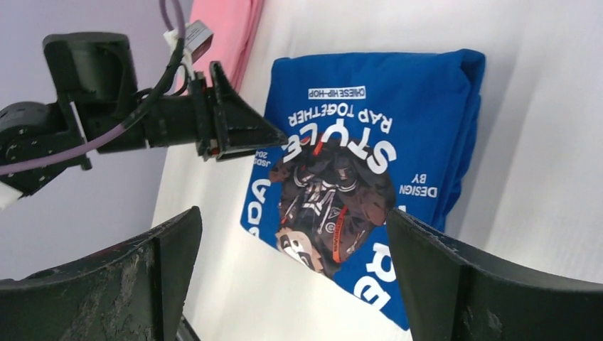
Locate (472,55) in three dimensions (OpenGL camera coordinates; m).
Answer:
(0.129, 0.089, -0.231)

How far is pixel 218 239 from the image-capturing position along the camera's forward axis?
0.509 m

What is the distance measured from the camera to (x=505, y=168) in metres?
0.232

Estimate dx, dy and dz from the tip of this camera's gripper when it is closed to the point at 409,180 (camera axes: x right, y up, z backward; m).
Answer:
(0.090, 0.014, -0.096)

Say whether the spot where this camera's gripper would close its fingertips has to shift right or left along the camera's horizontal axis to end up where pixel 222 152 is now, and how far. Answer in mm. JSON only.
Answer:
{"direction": "left", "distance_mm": 82}

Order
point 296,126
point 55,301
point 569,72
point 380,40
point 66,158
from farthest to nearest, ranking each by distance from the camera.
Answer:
point 296,126 → point 380,40 → point 66,158 → point 569,72 → point 55,301

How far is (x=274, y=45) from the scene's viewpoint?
464 mm

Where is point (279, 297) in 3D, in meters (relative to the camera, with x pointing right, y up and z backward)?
(-0.029, -0.159, -0.390)

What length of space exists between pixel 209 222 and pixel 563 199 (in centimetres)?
48.1

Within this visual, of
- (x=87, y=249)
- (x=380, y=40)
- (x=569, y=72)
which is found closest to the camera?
(x=569, y=72)

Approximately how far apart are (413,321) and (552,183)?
17.1 centimetres

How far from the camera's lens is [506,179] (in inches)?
9.09

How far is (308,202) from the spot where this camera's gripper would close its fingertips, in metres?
0.180

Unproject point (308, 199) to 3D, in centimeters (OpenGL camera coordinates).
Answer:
(0.7, -2.9, -33.1)

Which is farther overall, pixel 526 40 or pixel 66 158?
pixel 66 158

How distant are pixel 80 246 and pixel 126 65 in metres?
0.625

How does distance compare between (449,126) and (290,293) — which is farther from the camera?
(290,293)

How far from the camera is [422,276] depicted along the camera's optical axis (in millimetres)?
106

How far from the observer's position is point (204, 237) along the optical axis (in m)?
0.544

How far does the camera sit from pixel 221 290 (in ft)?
1.593

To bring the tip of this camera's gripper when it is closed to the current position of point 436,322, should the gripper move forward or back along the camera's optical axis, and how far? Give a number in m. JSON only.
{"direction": "back", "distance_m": 0.053}

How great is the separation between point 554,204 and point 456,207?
6.5 centimetres

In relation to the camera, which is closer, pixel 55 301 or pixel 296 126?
pixel 55 301

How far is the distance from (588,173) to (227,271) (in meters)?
0.442

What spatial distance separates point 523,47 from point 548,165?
0.094 metres

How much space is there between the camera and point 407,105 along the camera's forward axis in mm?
260

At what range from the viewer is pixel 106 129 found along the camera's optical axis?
288mm
